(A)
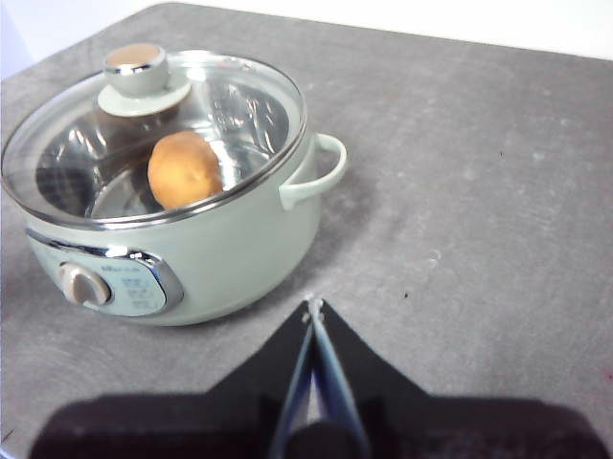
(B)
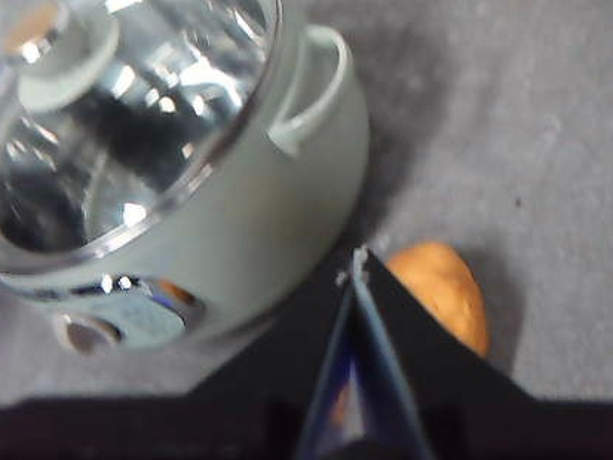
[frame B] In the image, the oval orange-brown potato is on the right.
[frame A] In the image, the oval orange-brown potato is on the left.
